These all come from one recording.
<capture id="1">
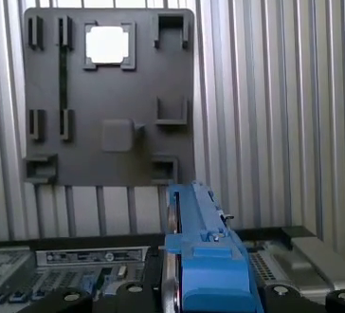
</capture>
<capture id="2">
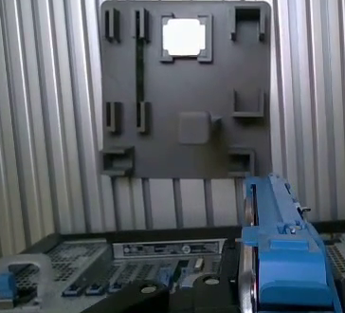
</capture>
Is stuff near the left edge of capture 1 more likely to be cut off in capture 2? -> no
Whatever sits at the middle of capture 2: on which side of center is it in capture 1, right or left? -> left
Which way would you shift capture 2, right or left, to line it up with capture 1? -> left
